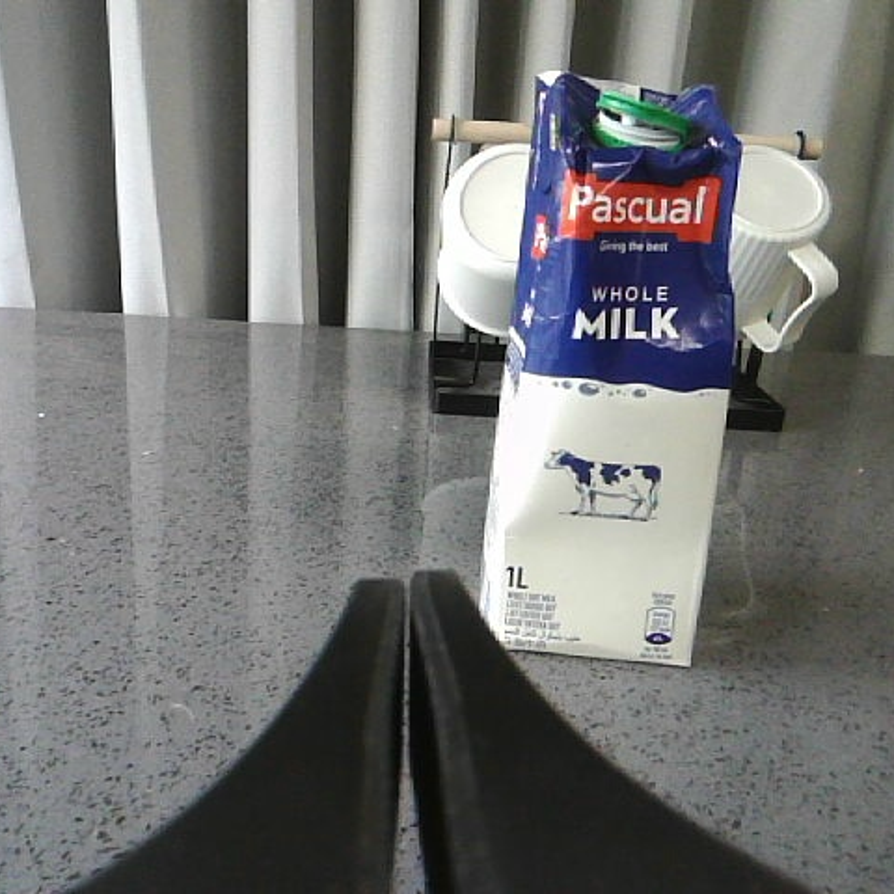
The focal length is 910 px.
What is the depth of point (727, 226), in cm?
28.5
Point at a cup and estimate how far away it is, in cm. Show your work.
Pixel: (783, 200)
Endpoints: (784, 151), (784, 347)
Span in the image = 347 − 151 = 196 px
Physical span ≈ 11.4 cm
Depth = focal length × physical span ÷ span in the image = 910 × 11.4 ÷ 196 = 52.9 cm
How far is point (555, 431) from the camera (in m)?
0.310
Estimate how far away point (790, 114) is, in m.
0.689
